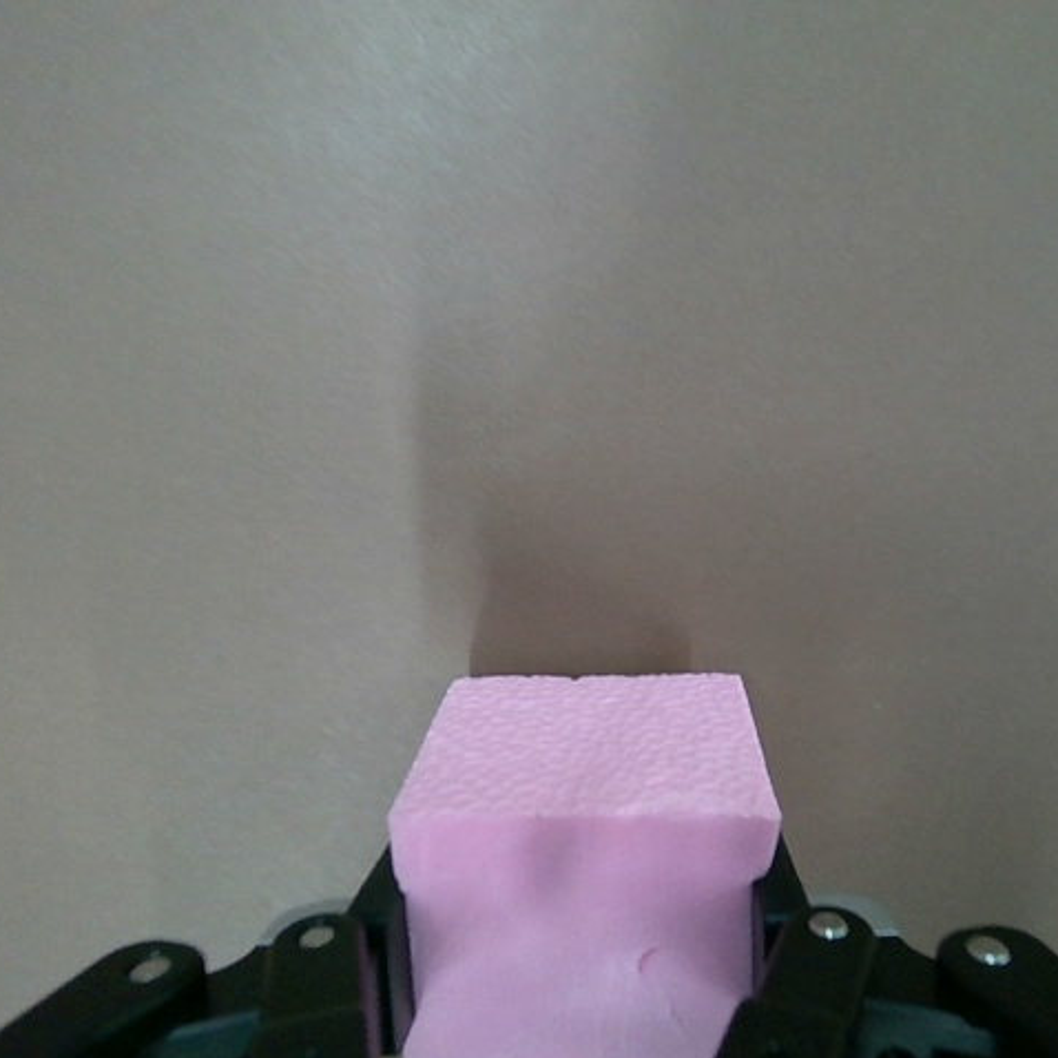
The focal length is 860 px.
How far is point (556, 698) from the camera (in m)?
0.166
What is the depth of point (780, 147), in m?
0.171
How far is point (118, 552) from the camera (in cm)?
18.0
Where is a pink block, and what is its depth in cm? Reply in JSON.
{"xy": [585, 824], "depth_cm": 12.6}
